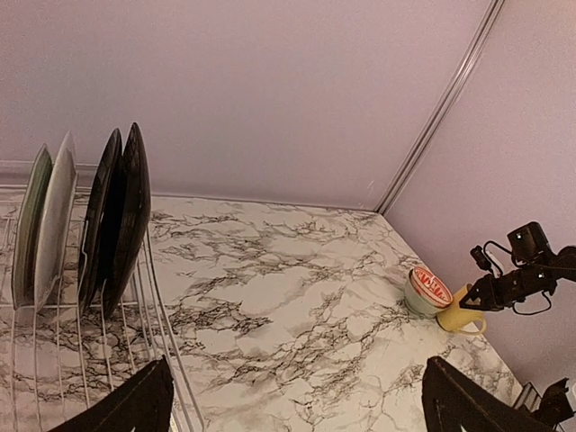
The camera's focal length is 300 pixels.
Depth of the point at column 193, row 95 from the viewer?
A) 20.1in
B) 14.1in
A
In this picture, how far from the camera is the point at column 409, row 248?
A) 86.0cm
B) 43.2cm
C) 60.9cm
A
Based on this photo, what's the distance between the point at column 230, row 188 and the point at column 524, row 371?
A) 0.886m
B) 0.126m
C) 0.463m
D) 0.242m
A
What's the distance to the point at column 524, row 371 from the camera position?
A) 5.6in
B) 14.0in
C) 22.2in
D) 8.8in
C
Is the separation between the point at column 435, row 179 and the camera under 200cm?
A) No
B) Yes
B
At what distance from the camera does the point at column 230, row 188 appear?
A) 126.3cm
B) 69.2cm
B
